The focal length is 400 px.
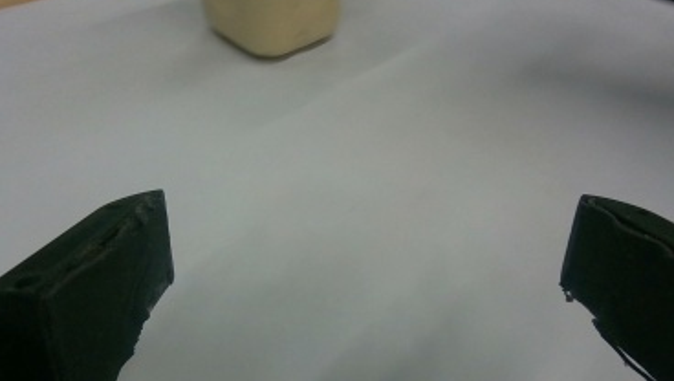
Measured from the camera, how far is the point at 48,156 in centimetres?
20.8

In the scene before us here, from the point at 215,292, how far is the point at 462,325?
104mm

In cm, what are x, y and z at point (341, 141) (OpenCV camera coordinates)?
(0.3, -2.9, 23.6)

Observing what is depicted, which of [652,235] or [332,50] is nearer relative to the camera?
[652,235]

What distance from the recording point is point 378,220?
0.654ft

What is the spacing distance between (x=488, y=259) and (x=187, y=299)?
137mm

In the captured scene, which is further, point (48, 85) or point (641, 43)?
point (641, 43)

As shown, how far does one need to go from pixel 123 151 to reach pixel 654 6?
51.9 cm

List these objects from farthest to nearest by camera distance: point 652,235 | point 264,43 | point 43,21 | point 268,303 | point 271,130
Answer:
1. point 43,21
2. point 264,43
3. point 271,130
4. point 268,303
5. point 652,235

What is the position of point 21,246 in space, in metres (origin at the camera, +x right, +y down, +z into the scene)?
(-0.140, 0.025, 0.172)

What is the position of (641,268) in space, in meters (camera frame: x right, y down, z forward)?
(0.054, 0.014, 0.071)

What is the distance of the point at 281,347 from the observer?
15.4 cm

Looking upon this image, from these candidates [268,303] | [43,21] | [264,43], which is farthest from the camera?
[43,21]

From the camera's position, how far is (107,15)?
0.313 metres

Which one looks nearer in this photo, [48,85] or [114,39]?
[48,85]

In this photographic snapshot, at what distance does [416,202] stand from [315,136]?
0.236 ft

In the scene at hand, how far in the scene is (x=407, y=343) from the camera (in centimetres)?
15.9

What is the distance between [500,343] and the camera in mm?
163

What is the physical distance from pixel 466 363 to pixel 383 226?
0.071 metres

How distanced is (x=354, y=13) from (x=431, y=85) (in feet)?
0.378

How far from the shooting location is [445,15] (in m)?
0.362

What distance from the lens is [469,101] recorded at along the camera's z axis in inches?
10.83

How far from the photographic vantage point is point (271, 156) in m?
0.222
